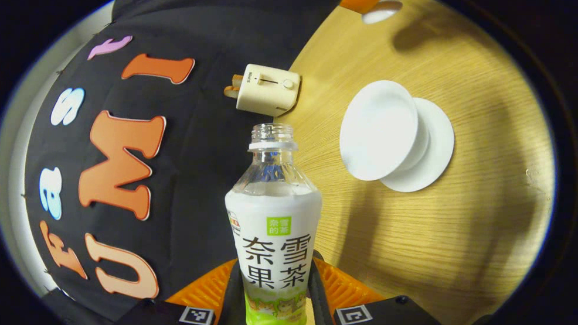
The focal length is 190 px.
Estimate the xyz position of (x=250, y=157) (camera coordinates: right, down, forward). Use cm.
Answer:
(-14.0, -2.3, 66.3)

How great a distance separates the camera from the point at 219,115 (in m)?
0.627

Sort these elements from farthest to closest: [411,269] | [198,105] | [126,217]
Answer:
1. [198,105]
2. [126,217]
3. [411,269]

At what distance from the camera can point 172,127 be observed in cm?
54.2

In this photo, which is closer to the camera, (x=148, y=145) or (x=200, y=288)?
(x=200, y=288)

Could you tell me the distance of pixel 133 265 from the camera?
0.379 m

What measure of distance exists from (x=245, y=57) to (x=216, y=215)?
75.2cm

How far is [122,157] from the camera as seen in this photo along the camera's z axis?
1.471 ft

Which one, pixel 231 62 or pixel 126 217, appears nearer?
pixel 126 217

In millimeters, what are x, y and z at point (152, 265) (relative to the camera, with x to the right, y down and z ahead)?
(-464, 386, 415)

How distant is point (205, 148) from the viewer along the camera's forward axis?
0.590m

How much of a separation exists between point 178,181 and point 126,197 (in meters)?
0.206

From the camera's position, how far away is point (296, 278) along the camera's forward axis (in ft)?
0.311

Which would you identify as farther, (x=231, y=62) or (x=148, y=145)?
(x=231, y=62)

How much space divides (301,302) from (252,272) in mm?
56

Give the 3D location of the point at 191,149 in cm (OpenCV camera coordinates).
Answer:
(-32.5, -5.6, 56.7)

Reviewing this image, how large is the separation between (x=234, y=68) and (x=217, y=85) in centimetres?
13.0

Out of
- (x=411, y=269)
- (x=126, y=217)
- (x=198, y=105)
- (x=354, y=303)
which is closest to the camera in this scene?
(x=354, y=303)

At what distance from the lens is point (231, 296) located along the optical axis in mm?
75

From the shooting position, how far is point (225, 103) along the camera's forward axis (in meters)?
0.642

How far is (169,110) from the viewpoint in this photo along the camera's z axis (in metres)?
0.540

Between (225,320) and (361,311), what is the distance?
65 mm

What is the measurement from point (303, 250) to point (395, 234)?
0.108 m
